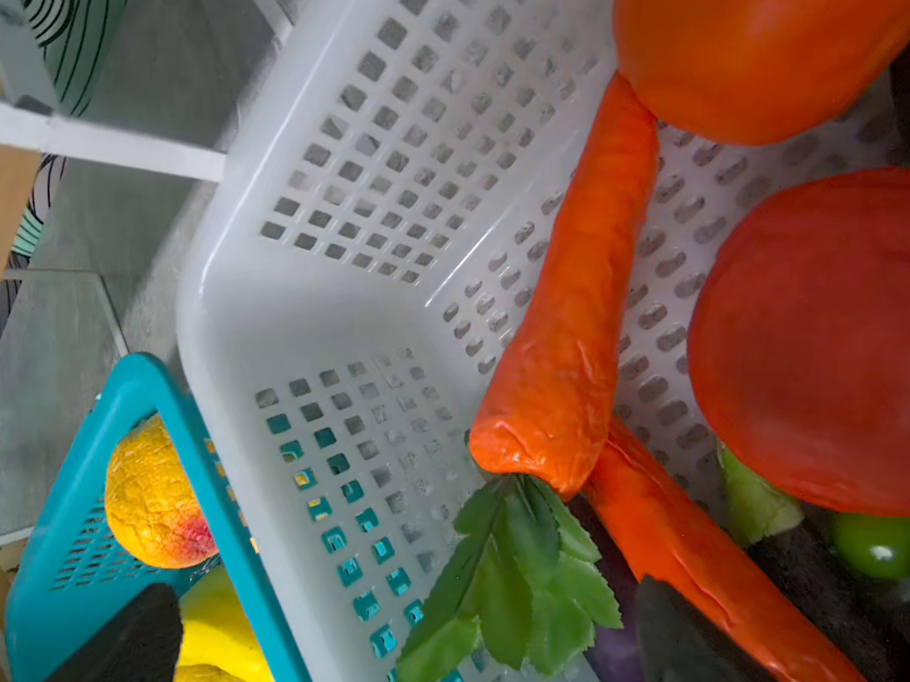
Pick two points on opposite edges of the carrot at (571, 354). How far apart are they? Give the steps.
Actual span ≈ 11.0 cm
Opposite edges: (524, 473), (657, 139)
Span in pixels = √((657 − 524)² + (473 − 139)²) = 360 px
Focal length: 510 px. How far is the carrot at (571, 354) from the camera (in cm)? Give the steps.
Depth = focal length × actual span ÷ span in pixels = 510 × 11.0 ÷ 360 = 15.6 cm
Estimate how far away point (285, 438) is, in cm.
16.7
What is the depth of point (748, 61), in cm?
12.0
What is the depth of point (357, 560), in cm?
15.4
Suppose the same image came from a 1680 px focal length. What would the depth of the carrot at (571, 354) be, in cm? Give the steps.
Depth = focal length × actual span ÷ span in pixels = 1680 × 11.0 ÷ 360 = 51.3 cm
